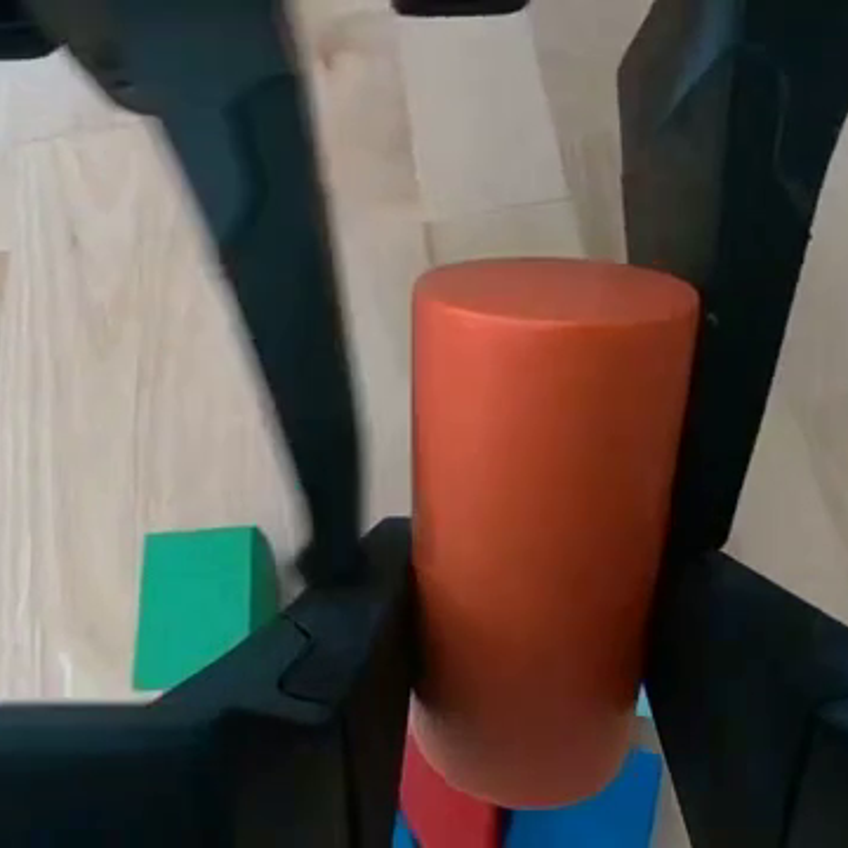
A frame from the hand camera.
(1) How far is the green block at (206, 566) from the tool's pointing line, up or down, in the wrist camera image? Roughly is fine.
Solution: The green block at (206, 566) is 4 centimeters down.
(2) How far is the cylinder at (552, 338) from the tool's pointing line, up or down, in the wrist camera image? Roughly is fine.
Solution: The cylinder is 4 centimeters up.
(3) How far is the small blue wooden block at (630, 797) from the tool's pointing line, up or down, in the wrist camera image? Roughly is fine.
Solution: The small blue wooden block at (630, 797) is 7 centimeters down.
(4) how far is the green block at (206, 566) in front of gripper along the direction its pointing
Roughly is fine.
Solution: 7 centimeters along the approach axis.
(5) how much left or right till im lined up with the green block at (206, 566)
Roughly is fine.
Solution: Just about 7 centimeters to the left.
